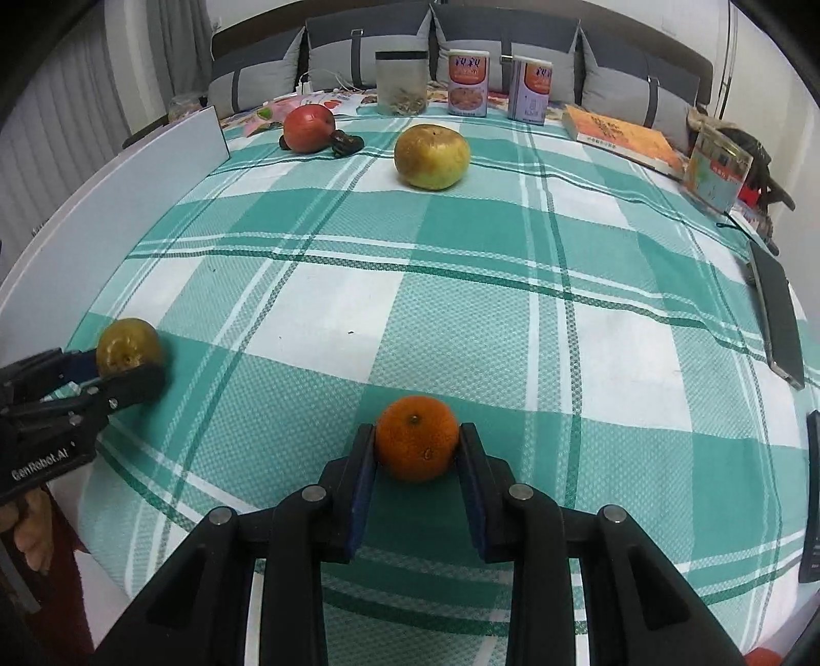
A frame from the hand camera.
Q: With y measured downward from the top of the image, whose center has the lower y number, the small orange mandarin at (415,444) or the red apple at (308,127)?
A: The red apple
Q: In a NumPy image array indexed as img[row, col] with row 0 at the top, is the row index of the small orange mandarin at (415,444) larger than that of the red apple at (308,127)?
A: Yes
Q: If a sensor reports each object's distance from the lens in meters, which reading would be higher, the small orange mandarin at (415,444) or the red apple at (308,127)?
A: The red apple
Q: Subtracting the camera distance of the small orange mandarin at (415,444) from that of the red apple at (308,127), is the result positive or negative?
A: Positive
